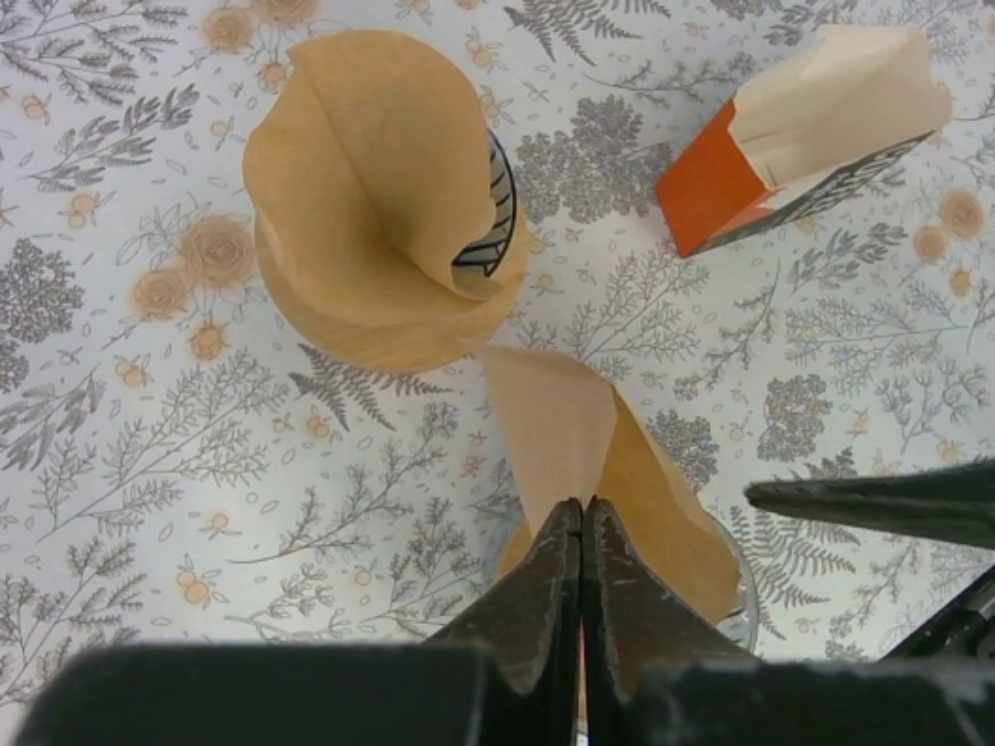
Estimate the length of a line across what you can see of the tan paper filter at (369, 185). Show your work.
Physical size: about 13.4 cm
Edges: (316, 40), (436, 365)
Size in the image = sqrt((436 - 316)^2 + (365 - 40)^2) = 346 px
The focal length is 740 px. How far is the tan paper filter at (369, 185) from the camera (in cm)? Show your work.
Distance = focal length * physical size / size in the image = 740 * 13.4 / 346 = 28.7 cm
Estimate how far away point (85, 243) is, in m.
0.428
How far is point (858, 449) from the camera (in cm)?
53.7
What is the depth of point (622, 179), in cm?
51.0
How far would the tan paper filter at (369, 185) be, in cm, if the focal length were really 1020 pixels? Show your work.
Distance = focal length * physical size / size in the image = 1020 * 13.4 / 346 = 39.5 cm
